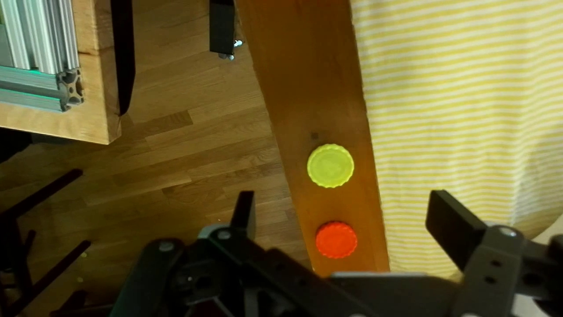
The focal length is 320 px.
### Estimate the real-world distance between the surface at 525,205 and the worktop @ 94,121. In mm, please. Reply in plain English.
The distance of the surface at 525,205 from the worktop @ 94,121 is about 478 millimetres.

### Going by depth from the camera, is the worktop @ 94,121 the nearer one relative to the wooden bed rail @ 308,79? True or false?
false

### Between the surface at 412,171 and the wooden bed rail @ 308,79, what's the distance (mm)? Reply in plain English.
The distance of the surface at 412,171 from the wooden bed rail @ 308,79 is about 194 millimetres.

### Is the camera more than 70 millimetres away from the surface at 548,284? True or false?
true

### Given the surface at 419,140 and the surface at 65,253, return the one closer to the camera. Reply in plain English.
Out of the surface at 419,140 and the surface at 65,253, closest to the camera is the surface at 419,140.

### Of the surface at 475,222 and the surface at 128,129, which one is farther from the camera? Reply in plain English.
Between the surface at 128,129 and the surface at 475,222, the greater distance from the camera belongs to the surface at 128,129.

